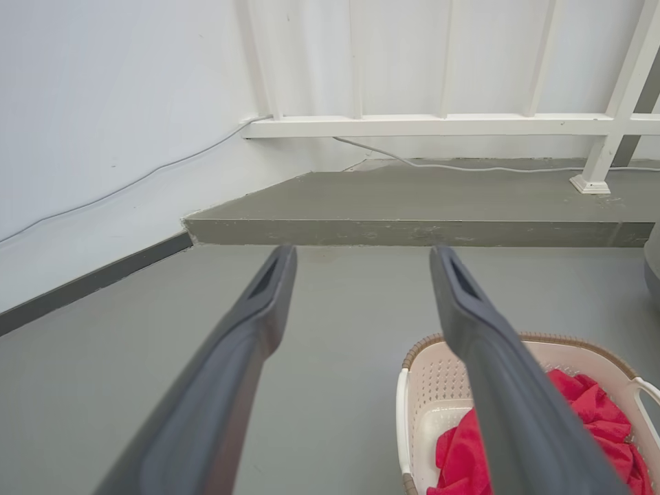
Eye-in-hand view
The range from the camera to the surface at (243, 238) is eighty-five centimetres.
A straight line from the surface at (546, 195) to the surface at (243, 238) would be seventy-six centimetres long.
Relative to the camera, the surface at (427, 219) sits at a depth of seventy-six centimetres.
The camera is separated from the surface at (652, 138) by eighty-six centimetres.
